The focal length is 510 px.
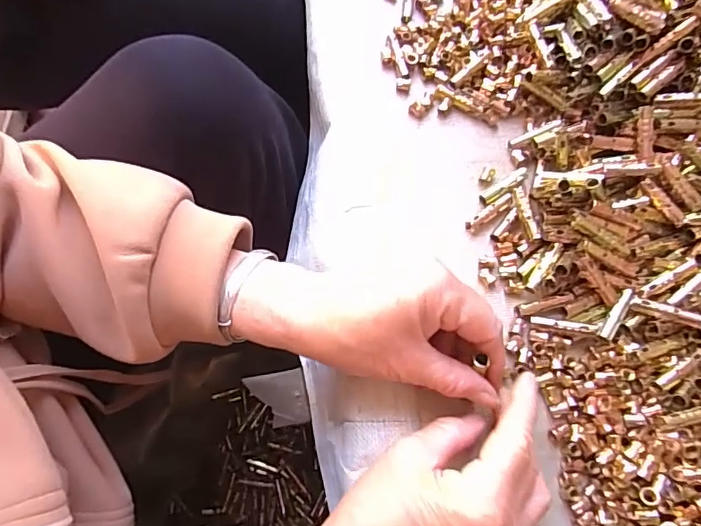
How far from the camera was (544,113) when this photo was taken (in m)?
0.381

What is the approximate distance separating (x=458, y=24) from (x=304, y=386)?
30.0cm

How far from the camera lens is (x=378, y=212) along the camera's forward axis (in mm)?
354

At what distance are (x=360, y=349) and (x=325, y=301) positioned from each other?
3.2 centimetres

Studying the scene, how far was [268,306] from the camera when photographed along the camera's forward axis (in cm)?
27.6

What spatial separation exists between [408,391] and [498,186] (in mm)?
157

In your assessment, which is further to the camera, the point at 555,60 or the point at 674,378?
the point at 555,60

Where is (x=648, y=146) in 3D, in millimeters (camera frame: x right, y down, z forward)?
(201, -79, 346)

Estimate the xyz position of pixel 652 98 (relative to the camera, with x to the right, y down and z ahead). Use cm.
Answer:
(20.6, -11.2, 35.0)

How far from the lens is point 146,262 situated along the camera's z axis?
0.896ft

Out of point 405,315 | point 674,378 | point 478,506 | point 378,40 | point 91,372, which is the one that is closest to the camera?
point 478,506

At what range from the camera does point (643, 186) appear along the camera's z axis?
346mm

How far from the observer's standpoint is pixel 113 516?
1.059 ft

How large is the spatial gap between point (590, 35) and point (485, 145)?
10.0 centimetres

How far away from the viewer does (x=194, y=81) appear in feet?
1.090

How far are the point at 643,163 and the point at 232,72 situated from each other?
28.0 cm

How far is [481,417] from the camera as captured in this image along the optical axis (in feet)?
0.985

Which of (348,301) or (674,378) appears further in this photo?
(674,378)

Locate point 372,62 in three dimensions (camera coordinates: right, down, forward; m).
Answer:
(0.017, -0.153, 0.392)

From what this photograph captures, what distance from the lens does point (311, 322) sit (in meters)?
0.273

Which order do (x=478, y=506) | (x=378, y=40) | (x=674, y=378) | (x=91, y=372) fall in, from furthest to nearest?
(x=378, y=40), (x=91, y=372), (x=674, y=378), (x=478, y=506)

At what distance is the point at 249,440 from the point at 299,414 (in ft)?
0.918
